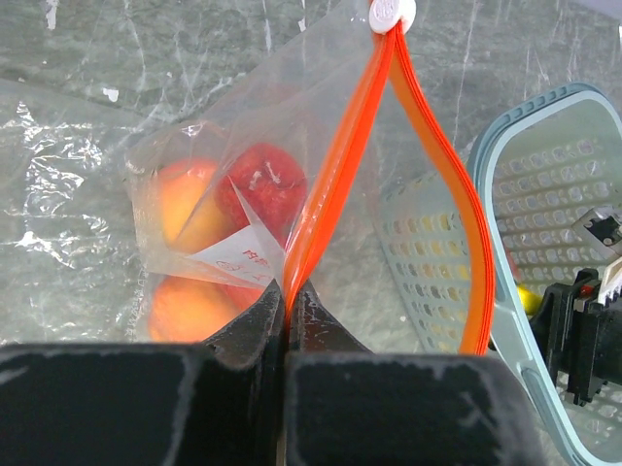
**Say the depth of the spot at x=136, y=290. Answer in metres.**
I'd estimate 0.320 m.

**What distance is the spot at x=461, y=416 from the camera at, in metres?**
Depth: 0.031 m.

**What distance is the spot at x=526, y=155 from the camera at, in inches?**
It's roughly 14.6 in from the lens.

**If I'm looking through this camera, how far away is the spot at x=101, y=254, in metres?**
It's about 0.311 m away.

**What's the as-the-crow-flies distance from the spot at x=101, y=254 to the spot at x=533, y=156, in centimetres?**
Approximately 40.3 cm.

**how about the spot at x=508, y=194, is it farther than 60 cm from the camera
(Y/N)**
N.

